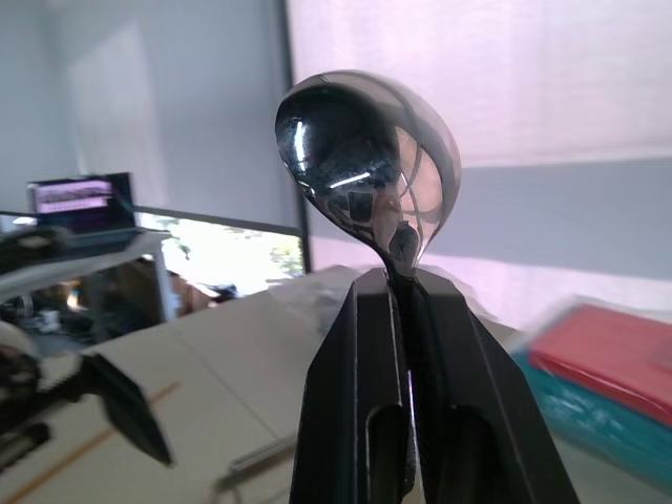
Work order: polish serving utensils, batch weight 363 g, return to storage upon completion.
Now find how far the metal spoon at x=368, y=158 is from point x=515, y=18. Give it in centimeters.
75 cm

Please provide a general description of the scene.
A black gripper holds a spoon upright above a pale work surface, on which a thin brown stick and red and teal objects are visible. Behind it are large windows with blinds, and a laptop-like screen stands on a raised surface at the left.

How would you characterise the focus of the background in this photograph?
Blurred and out of focus.

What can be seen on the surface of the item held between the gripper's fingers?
Its polished surface shows curved, distorted reflections of the surrounding room.

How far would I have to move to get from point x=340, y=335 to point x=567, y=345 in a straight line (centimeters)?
42 cm

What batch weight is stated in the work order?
363 g

